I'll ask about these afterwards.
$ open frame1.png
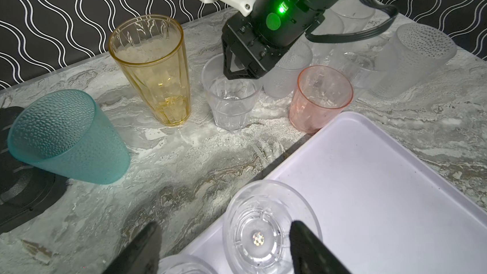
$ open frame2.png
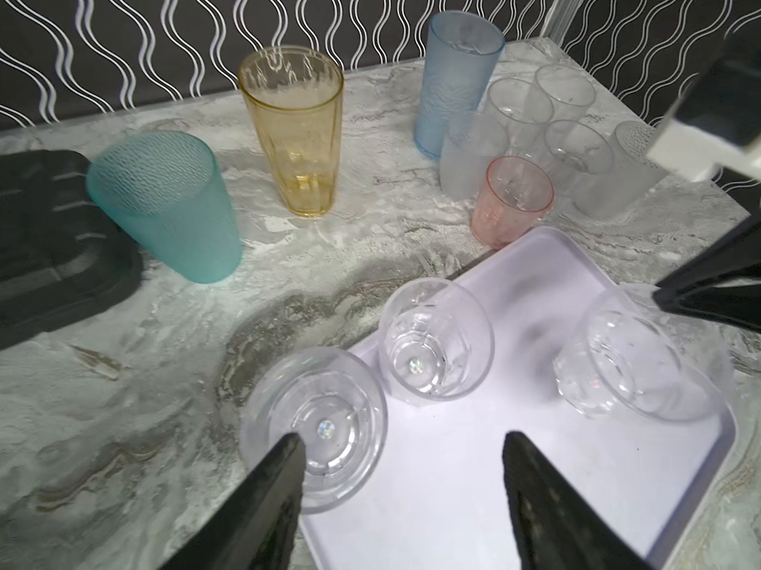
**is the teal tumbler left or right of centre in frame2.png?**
Left

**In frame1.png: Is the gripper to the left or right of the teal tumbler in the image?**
Right

